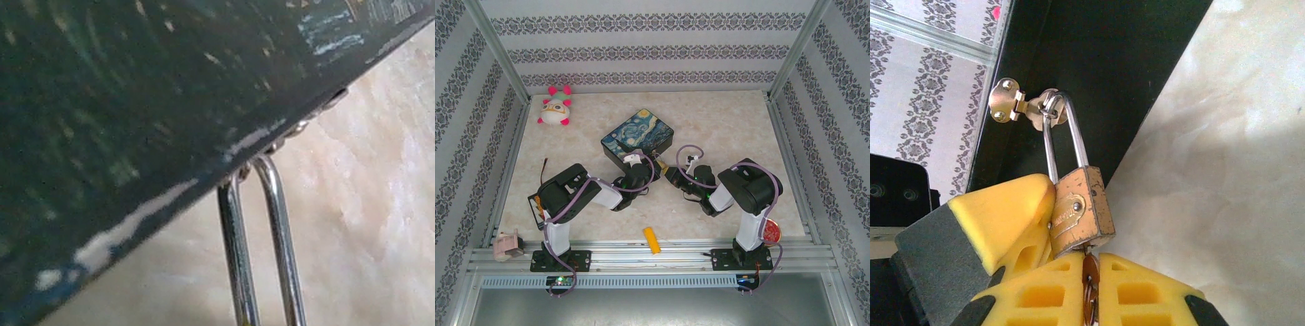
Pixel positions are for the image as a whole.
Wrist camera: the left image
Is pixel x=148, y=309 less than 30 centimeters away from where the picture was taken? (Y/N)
Y

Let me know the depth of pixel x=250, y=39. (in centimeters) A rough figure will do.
7 centimeters

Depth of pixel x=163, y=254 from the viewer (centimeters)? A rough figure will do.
15 centimeters

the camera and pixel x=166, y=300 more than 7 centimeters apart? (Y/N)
Y

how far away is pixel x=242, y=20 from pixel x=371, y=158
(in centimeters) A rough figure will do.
25 centimeters

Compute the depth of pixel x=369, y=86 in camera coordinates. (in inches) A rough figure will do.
13 inches

